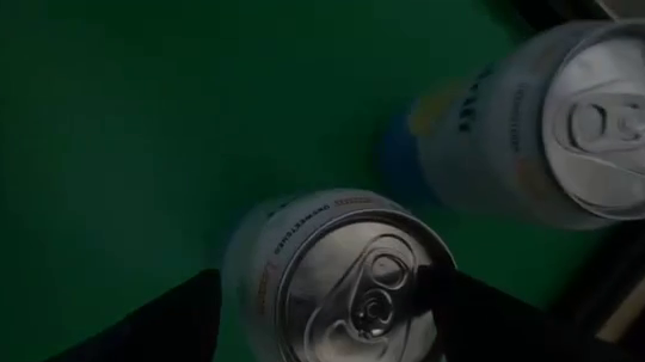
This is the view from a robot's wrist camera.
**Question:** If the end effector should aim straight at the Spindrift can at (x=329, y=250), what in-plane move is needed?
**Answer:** Move the gripper 0.003 m to the right and 0.009 m up.

